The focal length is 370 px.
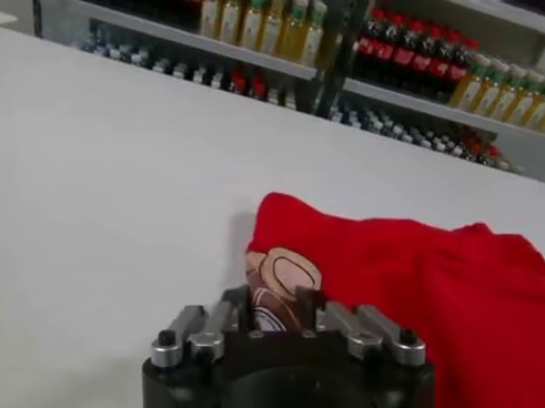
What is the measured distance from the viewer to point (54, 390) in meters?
0.163

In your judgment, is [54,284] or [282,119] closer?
[54,284]

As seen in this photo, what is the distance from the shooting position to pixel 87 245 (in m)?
0.239

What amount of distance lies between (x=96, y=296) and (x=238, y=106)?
380mm

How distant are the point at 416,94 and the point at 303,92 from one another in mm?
417

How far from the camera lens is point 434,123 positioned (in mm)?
1680

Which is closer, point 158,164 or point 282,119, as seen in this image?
point 158,164

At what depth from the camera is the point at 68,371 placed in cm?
17.2

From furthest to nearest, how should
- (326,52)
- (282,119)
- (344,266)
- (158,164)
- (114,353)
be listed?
(326,52)
(282,119)
(158,164)
(344,266)
(114,353)

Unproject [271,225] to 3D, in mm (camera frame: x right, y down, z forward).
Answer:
(-1, 17, 292)

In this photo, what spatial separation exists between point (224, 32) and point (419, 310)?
1208mm

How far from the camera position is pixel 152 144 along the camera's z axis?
1.232 ft

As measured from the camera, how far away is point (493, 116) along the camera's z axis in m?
1.444

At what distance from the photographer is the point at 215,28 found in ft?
4.065

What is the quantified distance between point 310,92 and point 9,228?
123.6cm

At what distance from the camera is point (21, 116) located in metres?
0.344

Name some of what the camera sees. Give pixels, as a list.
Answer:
- T-shirt (431, 288)

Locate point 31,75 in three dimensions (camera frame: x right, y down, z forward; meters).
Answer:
(-0.286, -0.152, 0.419)
